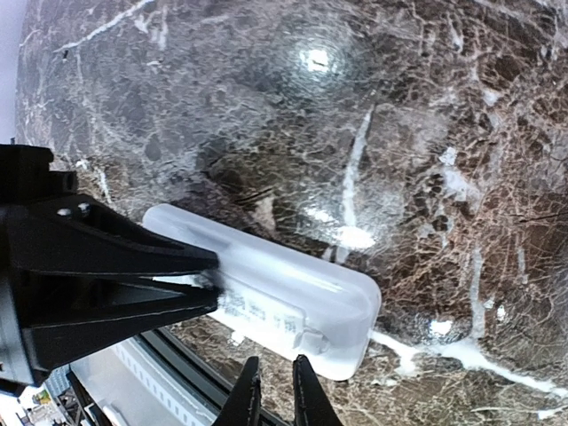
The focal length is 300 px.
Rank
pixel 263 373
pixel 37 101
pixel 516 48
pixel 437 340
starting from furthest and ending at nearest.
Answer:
pixel 37 101
pixel 263 373
pixel 437 340
pixel 516 48

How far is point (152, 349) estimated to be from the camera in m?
0.23

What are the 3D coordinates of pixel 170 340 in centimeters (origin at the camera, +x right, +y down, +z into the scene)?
(-8.0, 9.7, 21.0)

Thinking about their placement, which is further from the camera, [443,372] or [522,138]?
[443,372]

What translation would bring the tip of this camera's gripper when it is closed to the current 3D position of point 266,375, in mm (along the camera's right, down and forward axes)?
(-6, 42, 65)

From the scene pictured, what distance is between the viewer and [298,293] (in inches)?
4.25

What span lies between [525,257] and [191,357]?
0.21 m

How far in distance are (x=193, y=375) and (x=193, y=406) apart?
0.04 m

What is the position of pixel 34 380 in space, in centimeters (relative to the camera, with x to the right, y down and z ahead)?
(-8.9, 6.1, 7.5)

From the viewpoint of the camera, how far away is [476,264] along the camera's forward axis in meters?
0.09

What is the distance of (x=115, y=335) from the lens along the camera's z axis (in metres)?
0.09

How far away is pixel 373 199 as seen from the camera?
4.14 inches

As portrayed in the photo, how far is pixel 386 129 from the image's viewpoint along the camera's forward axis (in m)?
0.10

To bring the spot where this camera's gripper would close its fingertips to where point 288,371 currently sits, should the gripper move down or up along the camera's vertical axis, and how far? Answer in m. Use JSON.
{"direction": "down", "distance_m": 0.033}

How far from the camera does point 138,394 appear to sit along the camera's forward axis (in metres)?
0.29

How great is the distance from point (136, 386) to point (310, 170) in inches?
12.88

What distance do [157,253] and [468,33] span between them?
0.13m

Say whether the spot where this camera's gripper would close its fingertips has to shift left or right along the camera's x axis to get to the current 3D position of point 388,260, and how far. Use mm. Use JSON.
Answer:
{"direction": "right", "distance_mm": 41}

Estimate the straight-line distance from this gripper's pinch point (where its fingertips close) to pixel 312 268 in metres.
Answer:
0.04

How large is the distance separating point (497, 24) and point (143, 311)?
0.16 metres

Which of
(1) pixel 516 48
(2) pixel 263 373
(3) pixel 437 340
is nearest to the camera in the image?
(1) pixel 516 48

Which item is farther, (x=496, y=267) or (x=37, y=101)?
(x=37, y=101)

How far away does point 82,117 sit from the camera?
0.22 metres

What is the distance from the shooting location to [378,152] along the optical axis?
0.329ft

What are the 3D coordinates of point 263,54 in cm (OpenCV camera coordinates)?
(-0.5, -6.6, 11.5)

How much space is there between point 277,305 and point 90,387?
0.63 m

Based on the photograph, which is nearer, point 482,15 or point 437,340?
point 482,15
